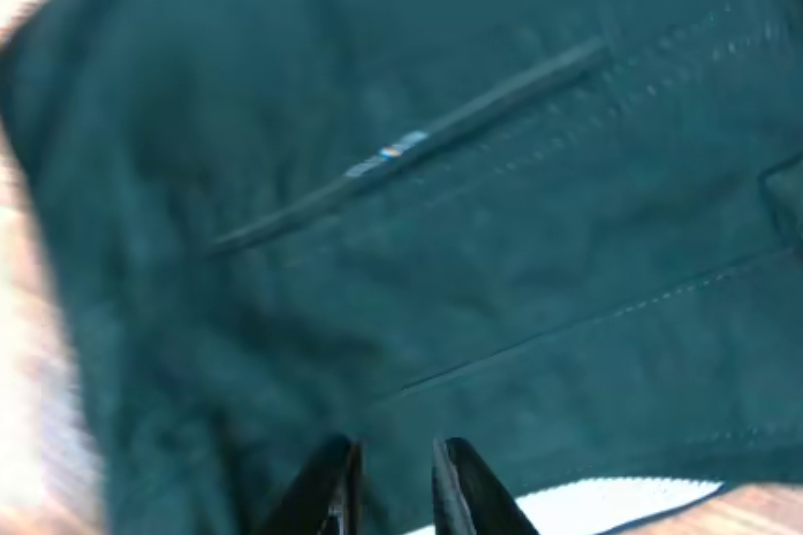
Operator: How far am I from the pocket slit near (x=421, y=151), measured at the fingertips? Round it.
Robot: 11 centimetres
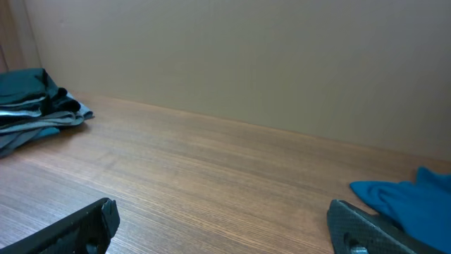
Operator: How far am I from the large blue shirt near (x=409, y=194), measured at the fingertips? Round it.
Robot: 41 centimetres
